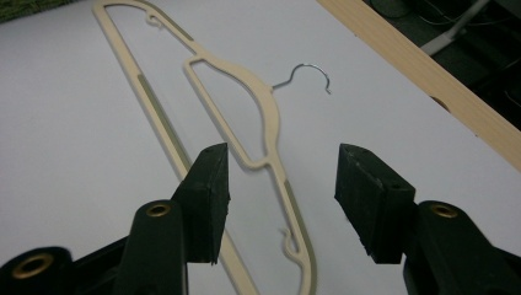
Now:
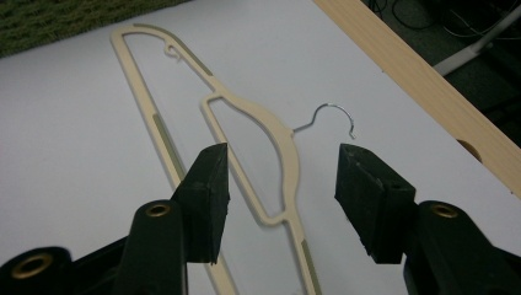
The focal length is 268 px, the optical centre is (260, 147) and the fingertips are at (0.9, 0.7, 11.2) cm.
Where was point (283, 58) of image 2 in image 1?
[260, 24]
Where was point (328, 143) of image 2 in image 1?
[306, 97]
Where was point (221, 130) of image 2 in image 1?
[204, 89]
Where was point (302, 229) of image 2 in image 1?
[284, 170]
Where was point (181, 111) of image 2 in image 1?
[164, 72]
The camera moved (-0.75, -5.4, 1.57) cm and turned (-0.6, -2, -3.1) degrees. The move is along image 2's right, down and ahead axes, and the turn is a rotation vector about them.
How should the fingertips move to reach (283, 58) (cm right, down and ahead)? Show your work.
Match in image 1: (260, 24)
Lens distortion: small
With the camera's turn undone = (260, 24) rotated by (0.6, 2, 3.1) degrees = (276, 21)
Shift in y = 21 − 58 = -37 px
Pixels from centre = 21 − 147 = -126 px
Depth = (focal length × move down − pixels from centre × move ahead) / shift = (268 × (-5.4) − (-126) × 1.57) / (-37) = (-1447.2 − (-197.82)) / (-37) = -1249.38 / (-37) = 33.8 cm
Right of the camera = (x − centre x) × depth / focal length = (283 − 260) × 33.8 / 268 = 2.9 cm
Down from the camera = (y − centre y) × depth / focal length = (58 − 147) × 33.8 / 268 = -11.2 cm
Offset = (right, down, depth) − fingertips = (2.9, -11.2, 33.8) − (0.9, 0.7, 11.2) = (2.0, -11.9, 22.6) cm
Between the fingers? no
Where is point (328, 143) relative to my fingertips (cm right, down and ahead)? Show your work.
Match in image 1: (306, 97)
Lens distortion: small
With the camera's turn undone = (306, 97) rotated by (0.6, 2, 3.1) degrees = (319, 97)
Shift in y = 97 − 143 = -46 px
Pixels from centre = 97 − 147 = -50 px
Depth = (focal length × move down − pixels from centre × move ahead) / shift = (268 × (-5.4) − (-50) × 1.57) / (-46) = (-1447.2 − (-78.5)) / (-46) = -1368.7 / (-46) = 29.8 cm
Right of the camera = (x − centre x) × depth / focal length = (328 − 260) × 29.8 / 268 = 7.6 cm
Down from the camera = (y − centre y) × depth / focal length = (143 − 147) × 29.8 / 268 = -0.4 cm
Offset = (right, down, depth) − fingertips = (7.6, -0.4, 29.8) − (0.9, 0.7, 11.2) = (6.7, -1.1, 18.6) cm
Between the fingers? no
